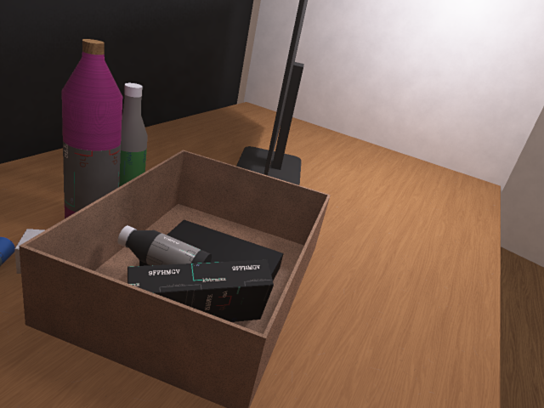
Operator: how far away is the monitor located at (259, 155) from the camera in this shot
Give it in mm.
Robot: approx. 1211 millimeters
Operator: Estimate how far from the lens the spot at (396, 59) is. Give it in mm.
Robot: approx. 1448 millimeters
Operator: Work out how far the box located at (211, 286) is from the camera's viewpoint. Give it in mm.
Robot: approx. 515 millimeters
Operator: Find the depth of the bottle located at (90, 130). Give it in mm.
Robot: approx. 653 millimeters
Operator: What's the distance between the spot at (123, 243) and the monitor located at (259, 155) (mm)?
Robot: approx. 648 millimeters
